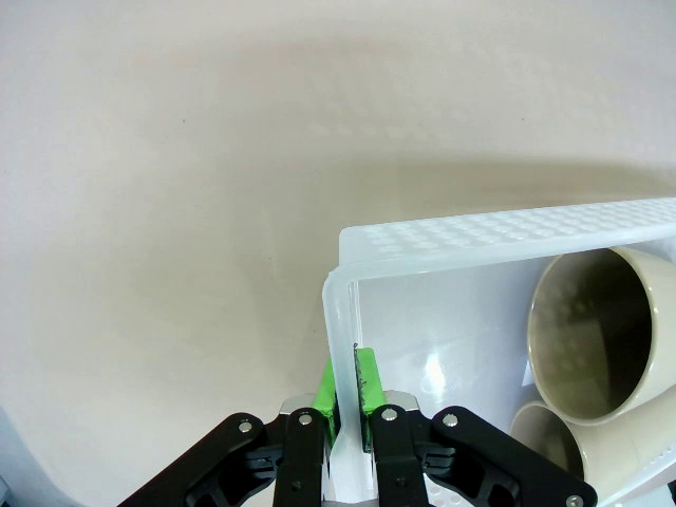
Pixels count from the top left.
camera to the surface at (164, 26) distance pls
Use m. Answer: That's 0.169 m.
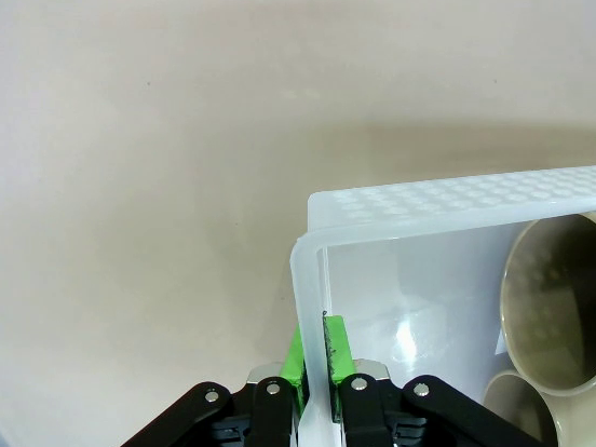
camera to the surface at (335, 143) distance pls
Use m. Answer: That's 0.197 m.
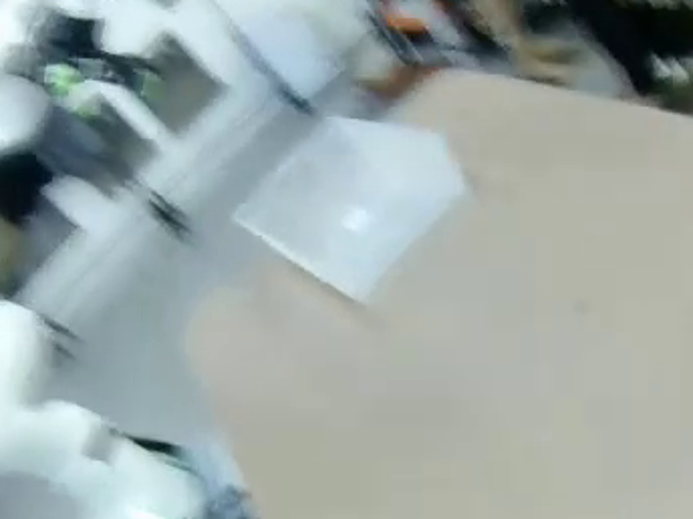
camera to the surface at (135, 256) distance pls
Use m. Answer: That's 3.998 m.
